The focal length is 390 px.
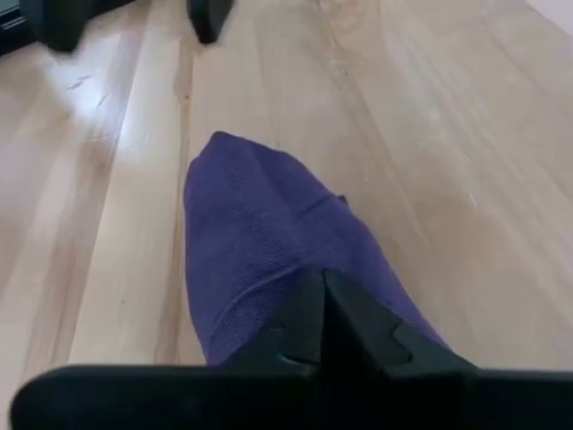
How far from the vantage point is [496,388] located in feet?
0.12

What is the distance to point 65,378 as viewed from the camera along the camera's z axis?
1.38 inches

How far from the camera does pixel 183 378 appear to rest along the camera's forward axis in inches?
1.38

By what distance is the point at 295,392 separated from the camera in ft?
0.12

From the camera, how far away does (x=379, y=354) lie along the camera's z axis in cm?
6.2

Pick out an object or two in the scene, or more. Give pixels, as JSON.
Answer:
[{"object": "roll", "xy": [262, 258]}]

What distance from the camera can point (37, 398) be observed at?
0.04 meters

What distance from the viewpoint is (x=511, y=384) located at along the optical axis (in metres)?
0.04

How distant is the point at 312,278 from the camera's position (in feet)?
0.32
